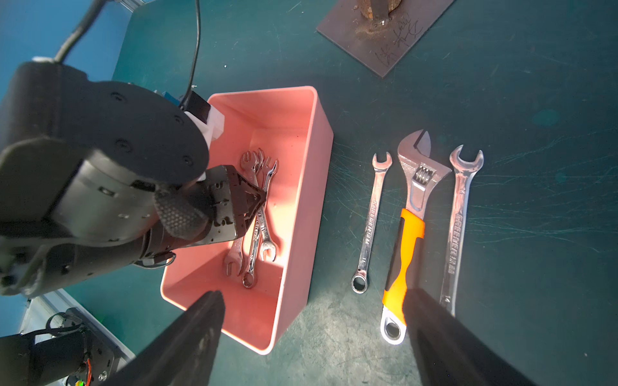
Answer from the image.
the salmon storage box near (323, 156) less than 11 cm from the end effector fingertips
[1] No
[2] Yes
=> [1]
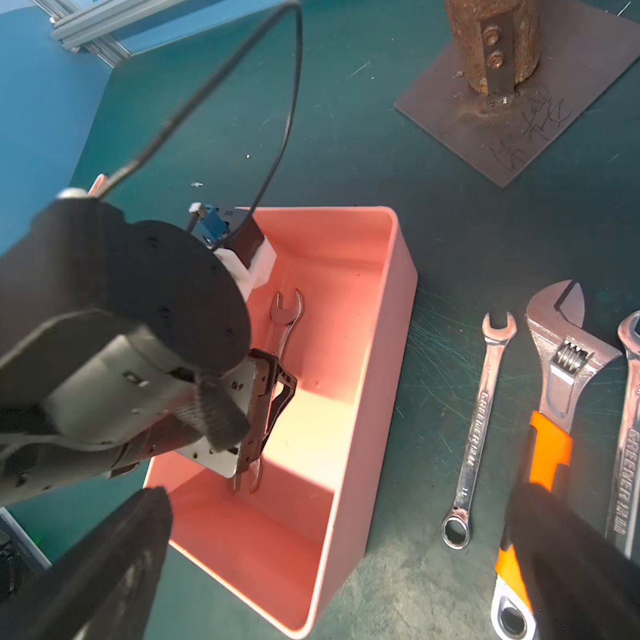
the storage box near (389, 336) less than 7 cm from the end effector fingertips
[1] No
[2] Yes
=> [1]
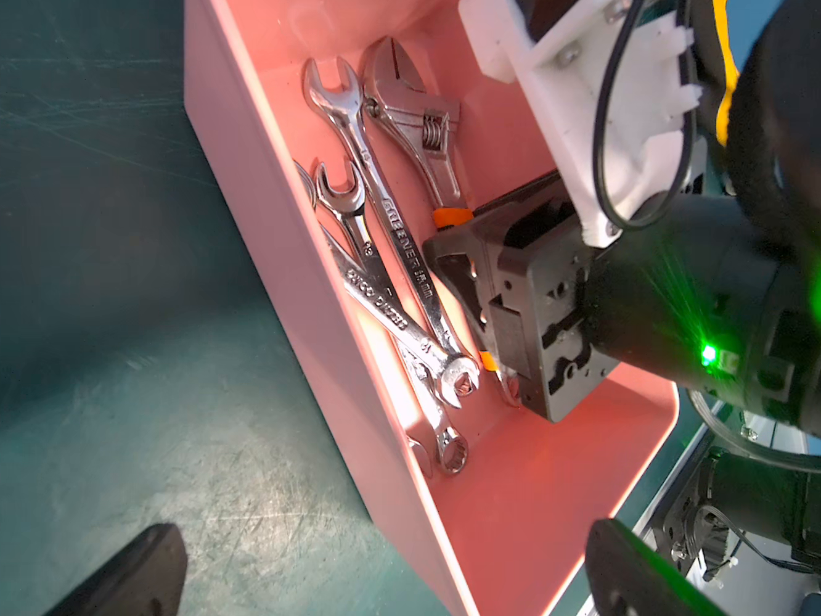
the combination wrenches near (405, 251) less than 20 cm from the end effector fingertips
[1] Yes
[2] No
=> [1]
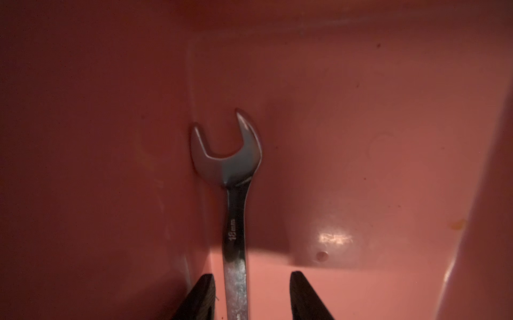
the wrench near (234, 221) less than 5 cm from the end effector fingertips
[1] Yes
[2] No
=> [1]
